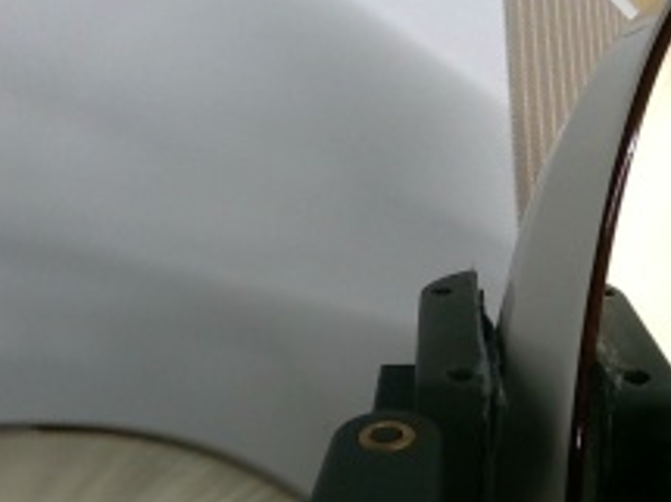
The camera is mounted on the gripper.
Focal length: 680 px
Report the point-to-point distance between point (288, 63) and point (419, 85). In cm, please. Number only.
6.4
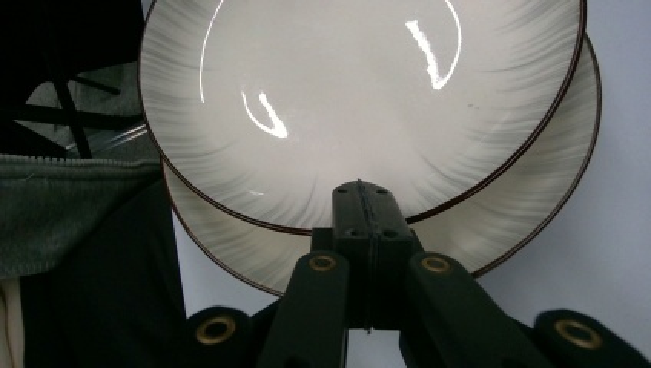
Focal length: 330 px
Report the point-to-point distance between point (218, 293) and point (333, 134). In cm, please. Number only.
9.8
